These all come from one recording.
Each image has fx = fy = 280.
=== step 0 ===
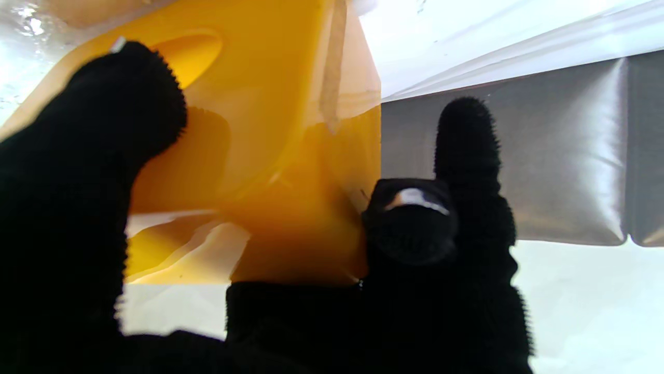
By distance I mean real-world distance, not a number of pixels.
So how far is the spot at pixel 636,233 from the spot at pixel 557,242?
6.9 cm

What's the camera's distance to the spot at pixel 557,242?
31.7 cm

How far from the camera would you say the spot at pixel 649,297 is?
28.6 cm

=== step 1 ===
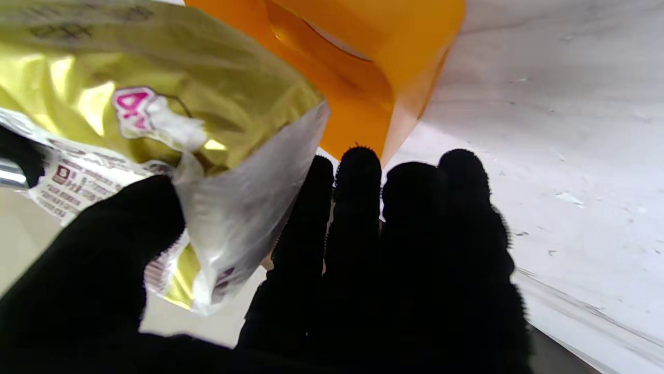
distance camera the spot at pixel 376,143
21.8 cm

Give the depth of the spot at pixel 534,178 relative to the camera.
17.7 cm

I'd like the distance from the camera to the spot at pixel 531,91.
13.8 cm

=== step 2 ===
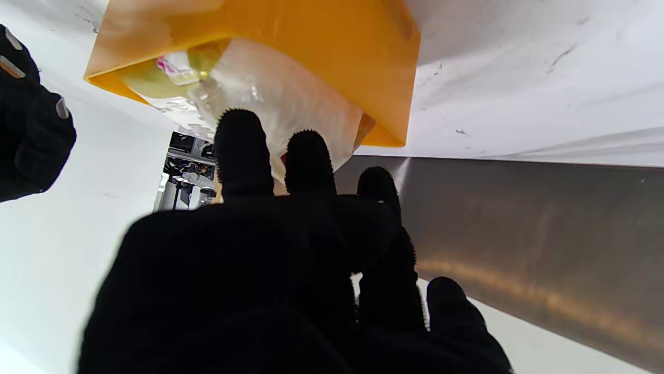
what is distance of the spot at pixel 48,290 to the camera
89.6 cm

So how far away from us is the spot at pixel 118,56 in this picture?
12.7 cm

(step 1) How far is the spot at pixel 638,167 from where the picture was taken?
12.9 cm

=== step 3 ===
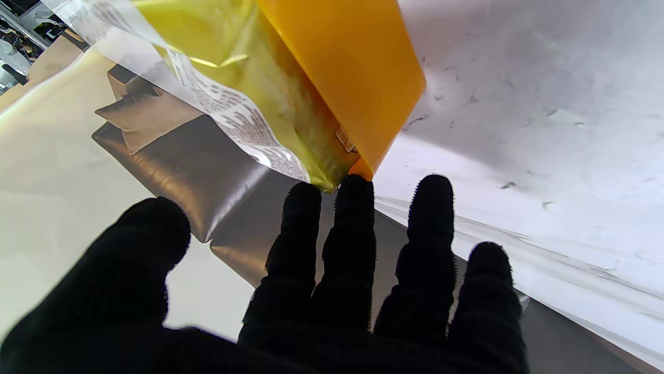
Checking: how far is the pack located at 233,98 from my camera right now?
9.7 cm

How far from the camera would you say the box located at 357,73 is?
10.6 cm

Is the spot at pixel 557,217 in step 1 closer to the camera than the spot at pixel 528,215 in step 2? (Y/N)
Y

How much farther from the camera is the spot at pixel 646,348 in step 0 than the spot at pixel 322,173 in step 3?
17.5 cm

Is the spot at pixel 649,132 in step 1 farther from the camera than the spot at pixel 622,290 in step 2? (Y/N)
N

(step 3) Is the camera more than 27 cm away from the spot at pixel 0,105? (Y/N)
Y

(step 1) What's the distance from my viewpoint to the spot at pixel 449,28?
12.8 cm

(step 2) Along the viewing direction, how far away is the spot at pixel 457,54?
16.3 cm

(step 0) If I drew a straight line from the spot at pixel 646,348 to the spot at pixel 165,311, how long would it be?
77.1 cm

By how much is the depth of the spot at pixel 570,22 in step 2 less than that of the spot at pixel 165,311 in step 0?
49.4 cm

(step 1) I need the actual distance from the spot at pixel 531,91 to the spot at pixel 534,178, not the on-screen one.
6.5 cm

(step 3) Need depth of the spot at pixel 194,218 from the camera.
44.7 cm

